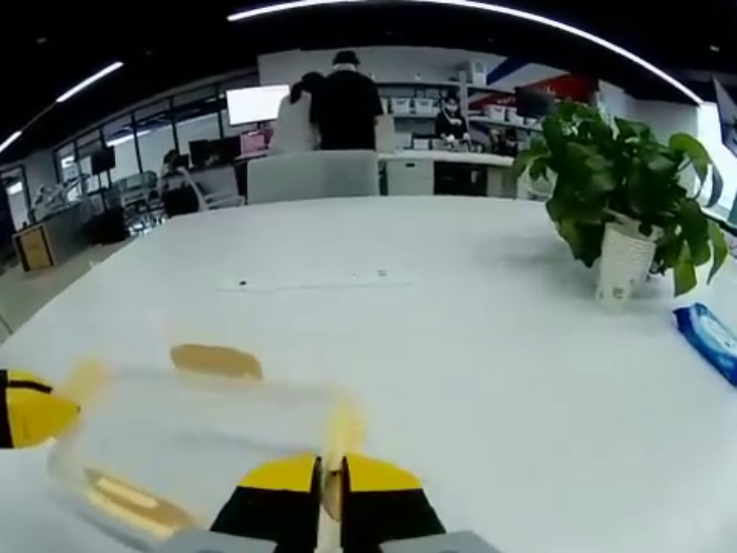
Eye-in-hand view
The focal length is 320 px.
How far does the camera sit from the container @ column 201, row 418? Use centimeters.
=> 21.3cm
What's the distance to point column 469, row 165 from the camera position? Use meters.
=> 2.666m
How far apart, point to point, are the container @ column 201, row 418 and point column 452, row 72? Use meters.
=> 4.127m
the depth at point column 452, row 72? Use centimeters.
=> 323.2cm
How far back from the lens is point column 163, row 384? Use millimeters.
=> 249mm
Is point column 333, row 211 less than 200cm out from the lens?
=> Yes
